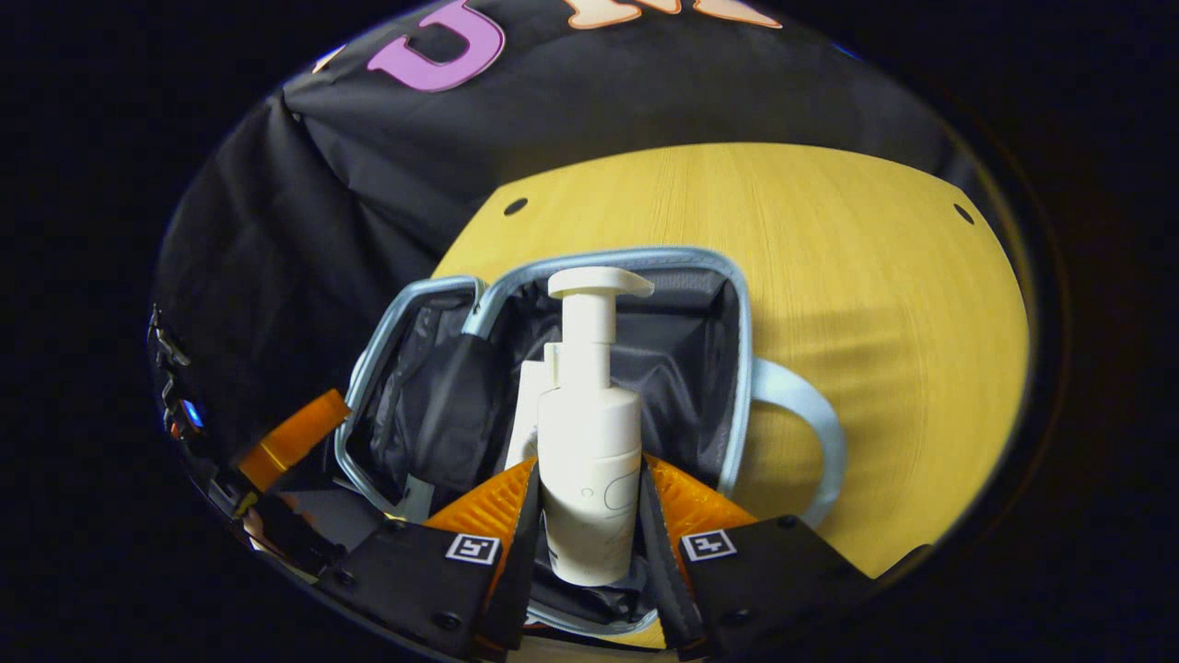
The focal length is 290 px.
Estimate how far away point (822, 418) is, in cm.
16.5
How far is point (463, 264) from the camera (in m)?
0.48
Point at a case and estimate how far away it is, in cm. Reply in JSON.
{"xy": [736, 312], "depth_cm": 16.3}
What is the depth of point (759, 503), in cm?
15.6
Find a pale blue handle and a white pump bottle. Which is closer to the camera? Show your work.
Pale blue handle: pixel (811, 415), depth ≈ 17.0 cm
White pump bottle: pixel (589, 442), depth ≈ 10.5 cm
Compare the depths: 10.5 < 17.0
Answer: white pump bottle
